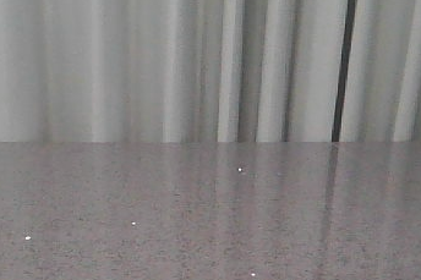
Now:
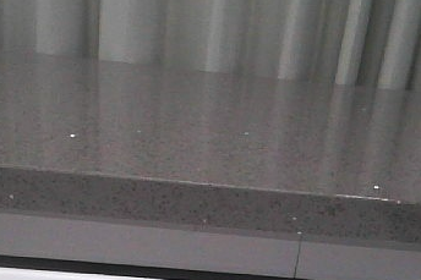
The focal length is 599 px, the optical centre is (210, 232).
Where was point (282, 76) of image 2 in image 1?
[166, 139]
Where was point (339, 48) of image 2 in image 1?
[217, 109]
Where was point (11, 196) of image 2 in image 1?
out of view
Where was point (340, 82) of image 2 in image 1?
[222, 140]
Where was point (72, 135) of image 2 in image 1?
out of view
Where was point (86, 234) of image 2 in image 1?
out of view
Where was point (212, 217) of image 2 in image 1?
out of view
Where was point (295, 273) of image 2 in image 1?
out of view
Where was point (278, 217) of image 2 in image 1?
out of view
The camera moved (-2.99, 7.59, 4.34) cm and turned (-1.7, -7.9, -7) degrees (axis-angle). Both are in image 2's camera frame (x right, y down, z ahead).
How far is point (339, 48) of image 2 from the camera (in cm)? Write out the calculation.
Match in image 1: (217, 109)
Lens distortion: small
Corrected for the turn = (217, 109) rotated by (1.7, 7.9, 7) degrees = (317, 96)
Shift in y = 96 − 48 = 48 px
Pixels from centre = 96 − 232 = -136 px
Depth = (focal length × move down − pixels from centre × move ahead) / shift = (599 × 7.59 − (-136) × 4.34) / 48 = (4546.41 − (-590.24)) / 48 = 5136.65 / 48 = 107.0 cm
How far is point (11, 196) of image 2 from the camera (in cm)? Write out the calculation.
Match in image 1: out of view, so can't triangulate
Depth ≈ 51.8 cm
